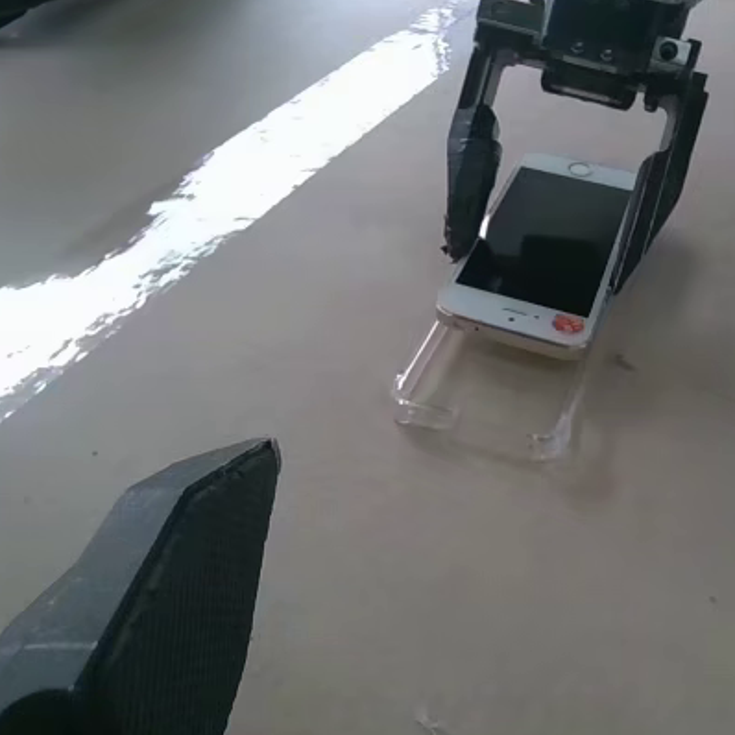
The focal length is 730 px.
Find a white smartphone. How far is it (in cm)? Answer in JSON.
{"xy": [530, 281], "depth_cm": 25.5}
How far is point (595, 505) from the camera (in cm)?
20.4
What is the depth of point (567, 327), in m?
0.241
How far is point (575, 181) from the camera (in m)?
0.293
